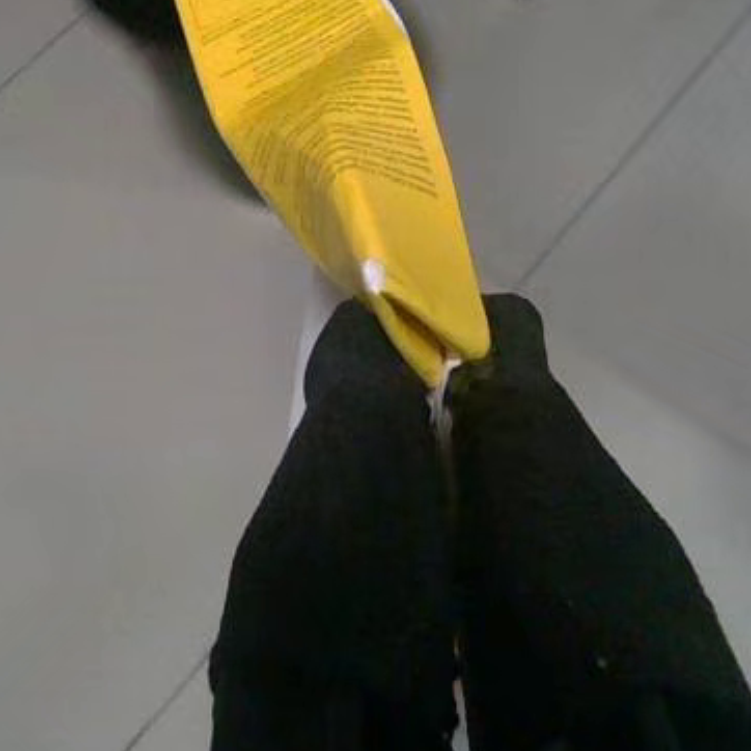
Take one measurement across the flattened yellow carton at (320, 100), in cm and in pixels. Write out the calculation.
Physical span ≈ 3.2 cm
Edge pixels: (223, 140), (418, 62)
Span in the image = √((418 − 223)² + (140 − 62)²) = 210 px
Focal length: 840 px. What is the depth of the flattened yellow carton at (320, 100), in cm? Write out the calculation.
Distance = focal length × physical span / span in the image = 840 × 3.2 / 210 = 12.8 cm
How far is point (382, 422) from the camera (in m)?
0.07
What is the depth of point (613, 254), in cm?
69.9
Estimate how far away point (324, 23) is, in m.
0.14
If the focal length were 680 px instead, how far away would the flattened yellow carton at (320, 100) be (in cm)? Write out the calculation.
Distance = focal length × physical span / span in the image = 680 × 3.2 / 210 = 10.4 cm
